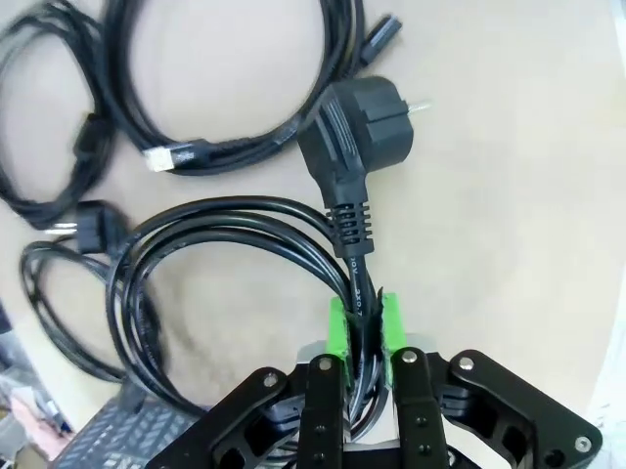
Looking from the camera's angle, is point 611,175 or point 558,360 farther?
point 558,360

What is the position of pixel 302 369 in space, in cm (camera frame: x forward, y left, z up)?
(10.8, 0.4, -4.1)

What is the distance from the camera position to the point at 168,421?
257 millimetres

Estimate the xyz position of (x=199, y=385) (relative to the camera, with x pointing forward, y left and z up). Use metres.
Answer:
(0.267, 0.096, -0.121)

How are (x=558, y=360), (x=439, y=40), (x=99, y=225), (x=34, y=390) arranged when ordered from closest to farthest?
(x=439, y=40), (x=99, y=225), (x=558, y=360), (x=34, y=390)

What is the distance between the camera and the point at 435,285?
0.710 ft

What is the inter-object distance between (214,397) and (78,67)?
0.914ft

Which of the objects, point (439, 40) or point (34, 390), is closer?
point (439, 40)

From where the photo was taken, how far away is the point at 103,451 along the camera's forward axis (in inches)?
8.56

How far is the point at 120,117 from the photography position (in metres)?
0.19

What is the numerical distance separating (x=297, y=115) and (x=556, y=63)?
0.16m

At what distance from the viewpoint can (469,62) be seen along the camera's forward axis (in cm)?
17.0

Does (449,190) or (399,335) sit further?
(449,190)

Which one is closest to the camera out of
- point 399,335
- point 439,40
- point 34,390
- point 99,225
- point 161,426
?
point 399,335

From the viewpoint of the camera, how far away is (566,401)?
239 mm

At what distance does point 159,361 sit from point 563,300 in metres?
0.32

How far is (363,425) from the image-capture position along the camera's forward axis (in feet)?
0.50

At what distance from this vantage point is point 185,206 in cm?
16.3

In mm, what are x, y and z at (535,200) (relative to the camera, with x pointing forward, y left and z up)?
(191, -138, 24)

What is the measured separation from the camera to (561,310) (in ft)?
0.70

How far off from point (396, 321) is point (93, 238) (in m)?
0.19

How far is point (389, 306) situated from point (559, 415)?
0.255 feet

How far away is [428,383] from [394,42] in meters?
0.17
